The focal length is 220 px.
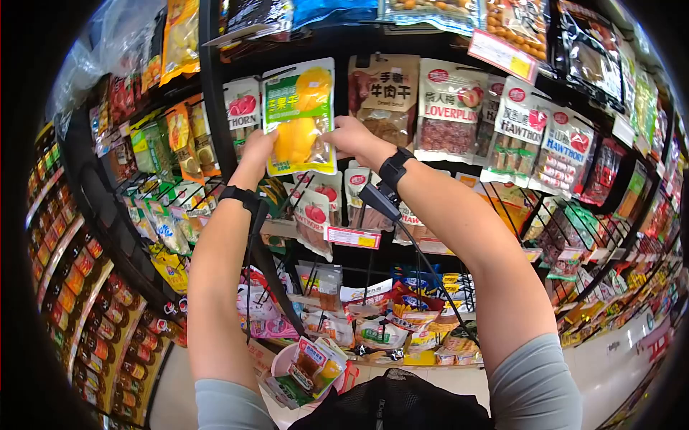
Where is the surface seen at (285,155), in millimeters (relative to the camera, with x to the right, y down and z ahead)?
(-171, -137, 458)

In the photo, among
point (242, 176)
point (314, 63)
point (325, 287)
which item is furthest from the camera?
point (325, 287)

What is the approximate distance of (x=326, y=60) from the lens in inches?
14.25

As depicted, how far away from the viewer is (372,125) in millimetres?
486

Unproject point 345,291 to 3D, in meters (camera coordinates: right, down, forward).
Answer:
(-0.053, 0.241, 0.679)

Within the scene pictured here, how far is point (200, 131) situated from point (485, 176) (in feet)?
2.39

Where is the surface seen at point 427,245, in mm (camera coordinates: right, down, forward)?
(118, 53, 387)

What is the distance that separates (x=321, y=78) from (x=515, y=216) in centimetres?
84.2

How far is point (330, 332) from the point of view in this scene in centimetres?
96.0

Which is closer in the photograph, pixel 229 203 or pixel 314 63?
pixel 229 203

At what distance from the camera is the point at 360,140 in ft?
1.06

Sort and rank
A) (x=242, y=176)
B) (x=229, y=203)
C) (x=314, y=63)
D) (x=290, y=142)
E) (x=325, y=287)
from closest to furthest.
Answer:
(x=229, y=203) → (x=242, y=176) → (x=314, y=63) → (x=290, y=142) → (x=325, y=287)

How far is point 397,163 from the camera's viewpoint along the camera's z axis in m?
0.29

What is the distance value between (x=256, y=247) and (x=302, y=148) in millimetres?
283

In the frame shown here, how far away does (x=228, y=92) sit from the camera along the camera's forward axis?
40.7 cm

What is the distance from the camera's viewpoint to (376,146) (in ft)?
1.02

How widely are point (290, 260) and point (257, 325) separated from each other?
670mm

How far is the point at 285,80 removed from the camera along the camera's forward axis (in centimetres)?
39.4

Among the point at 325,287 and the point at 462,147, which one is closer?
the point at 462,147

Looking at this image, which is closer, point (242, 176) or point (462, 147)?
point (242, 176)

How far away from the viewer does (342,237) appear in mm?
402

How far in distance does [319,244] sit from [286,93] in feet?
1.43

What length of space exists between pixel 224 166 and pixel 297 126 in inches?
6.88
